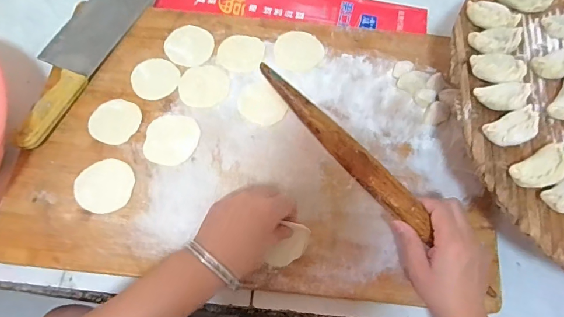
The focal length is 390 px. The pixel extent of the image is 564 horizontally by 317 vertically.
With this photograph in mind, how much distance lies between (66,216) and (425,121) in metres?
0.445

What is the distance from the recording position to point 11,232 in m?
0.432

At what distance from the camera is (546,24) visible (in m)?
0.437

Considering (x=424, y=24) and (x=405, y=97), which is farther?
(x=424, y=24)

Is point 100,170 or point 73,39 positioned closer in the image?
point 100,170

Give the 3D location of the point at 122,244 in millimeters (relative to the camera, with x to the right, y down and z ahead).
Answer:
(-176, 96, 430)

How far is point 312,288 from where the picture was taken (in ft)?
1.350

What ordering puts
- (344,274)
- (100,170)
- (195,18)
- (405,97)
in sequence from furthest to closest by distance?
(195,18)
(405,97)
(100,170)
(344,274)

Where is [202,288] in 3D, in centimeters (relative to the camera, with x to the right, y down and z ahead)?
(-6.6, 10.9, 31.9)

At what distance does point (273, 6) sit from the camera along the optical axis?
2.007 feet

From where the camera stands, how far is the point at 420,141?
49.1 cm

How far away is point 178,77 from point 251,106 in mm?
104

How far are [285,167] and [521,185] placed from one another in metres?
0.246

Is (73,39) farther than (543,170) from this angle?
Yes

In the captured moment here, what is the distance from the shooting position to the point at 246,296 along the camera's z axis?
0.433 m

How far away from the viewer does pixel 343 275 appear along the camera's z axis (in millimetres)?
419

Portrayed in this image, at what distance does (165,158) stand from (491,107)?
14.14 inches

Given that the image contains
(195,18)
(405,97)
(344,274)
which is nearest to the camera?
(344,274)

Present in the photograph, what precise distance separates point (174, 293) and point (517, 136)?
1.105 feet

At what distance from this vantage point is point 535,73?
1.351ft

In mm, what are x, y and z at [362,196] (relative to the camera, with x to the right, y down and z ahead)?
(95, 45, 456)

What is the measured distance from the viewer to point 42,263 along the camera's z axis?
1.396 feet

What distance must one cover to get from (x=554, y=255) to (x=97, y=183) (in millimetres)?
475
